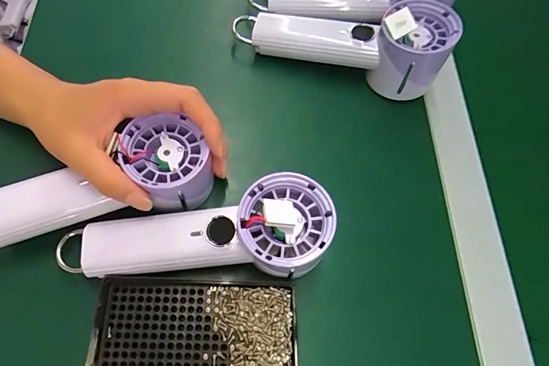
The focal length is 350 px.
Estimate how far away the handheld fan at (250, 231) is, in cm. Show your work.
Opposite edges: (60, 240), (333, 238)
Actual size: about 19.4 cm
Size in pixels = sqrt((333 - 60)^2 + (240 - 238)^2) = 273 px
Distance = focal length * actual size / size in pixels = 350 * 19.4 / 273 = 24.9 cm
